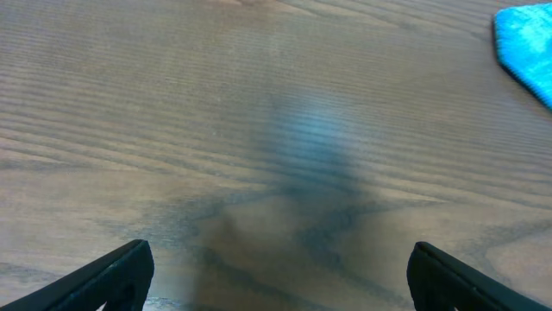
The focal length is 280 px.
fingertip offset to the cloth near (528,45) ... 0.251m to the right; 0.049m up; 0.229m forward.
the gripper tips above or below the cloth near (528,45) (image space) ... Below.
